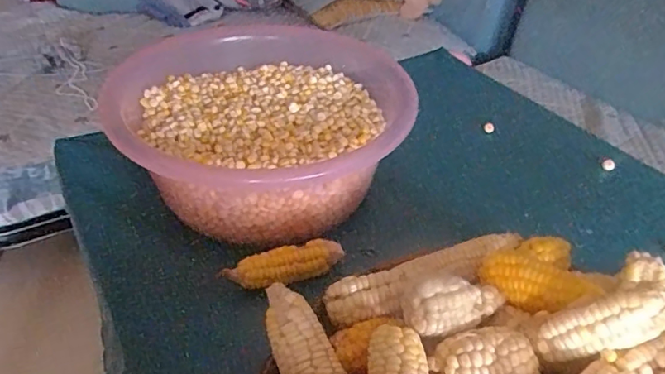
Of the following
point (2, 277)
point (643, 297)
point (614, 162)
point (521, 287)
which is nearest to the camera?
point (643, 297)

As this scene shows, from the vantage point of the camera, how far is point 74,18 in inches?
59.80

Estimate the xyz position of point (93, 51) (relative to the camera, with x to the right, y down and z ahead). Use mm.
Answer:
(-657, -373, 1427)

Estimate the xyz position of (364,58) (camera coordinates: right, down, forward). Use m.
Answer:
(0.047, -0.188, 0.758)

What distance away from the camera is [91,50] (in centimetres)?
142.8

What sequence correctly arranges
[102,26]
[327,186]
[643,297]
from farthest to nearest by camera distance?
[102,26] → [327,186] → [643,297]

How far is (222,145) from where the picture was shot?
56.9 centimetres

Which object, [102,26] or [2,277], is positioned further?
[102,26]

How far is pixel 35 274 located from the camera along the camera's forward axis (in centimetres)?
130.6

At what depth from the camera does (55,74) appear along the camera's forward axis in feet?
4.277

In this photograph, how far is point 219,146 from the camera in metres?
0.567

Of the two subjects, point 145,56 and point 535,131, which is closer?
point 145,56

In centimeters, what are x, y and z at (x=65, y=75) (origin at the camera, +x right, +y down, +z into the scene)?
(-67.2, -28.0, 130.5)

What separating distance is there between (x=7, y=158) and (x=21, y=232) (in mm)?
237

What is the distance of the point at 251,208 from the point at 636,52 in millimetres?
1286

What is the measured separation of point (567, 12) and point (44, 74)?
147.3 centimetres

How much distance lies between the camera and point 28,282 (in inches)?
51.45

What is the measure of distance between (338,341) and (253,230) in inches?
7.31

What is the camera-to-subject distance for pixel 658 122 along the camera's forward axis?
1.333 m

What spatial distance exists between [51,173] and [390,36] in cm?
108.6

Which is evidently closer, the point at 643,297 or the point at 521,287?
the point at 643,297

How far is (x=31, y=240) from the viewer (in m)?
1.291

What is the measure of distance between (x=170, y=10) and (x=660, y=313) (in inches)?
61.13
